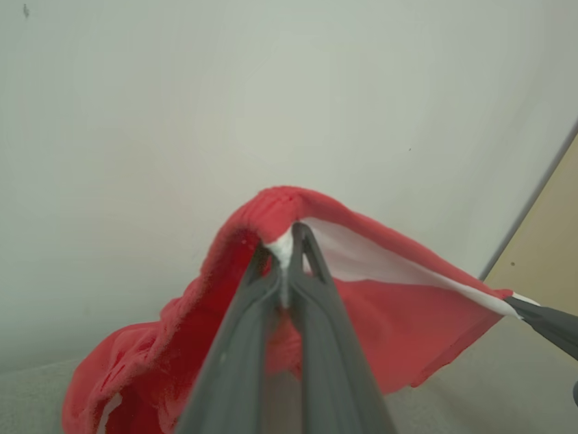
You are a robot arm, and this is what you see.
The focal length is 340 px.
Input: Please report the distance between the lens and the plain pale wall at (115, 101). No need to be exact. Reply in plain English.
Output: From the viewpoint of this photo, the plain pale wall at (115, 101) is 32 cm away.
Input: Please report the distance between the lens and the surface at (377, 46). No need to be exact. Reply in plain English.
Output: From the viewpoint of this photo, the surface at (377, 46) is 48 cm away.
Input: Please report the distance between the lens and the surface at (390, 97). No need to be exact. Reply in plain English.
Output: From the viewpoint of this photo, the surface at (390, 97) is 55 cm away.
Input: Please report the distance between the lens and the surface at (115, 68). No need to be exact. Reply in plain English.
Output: From the viewpoint of this photo, the surface at (115, 68) is 31 cm away.
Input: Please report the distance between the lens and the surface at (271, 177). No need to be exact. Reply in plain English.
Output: From the viewpoint of this photo, the surface at (271, 177) is 48 cm away.
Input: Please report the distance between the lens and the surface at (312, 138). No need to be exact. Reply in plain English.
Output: From the viewpoint of this photo, the surface at (312, 138) is 49 cm away.
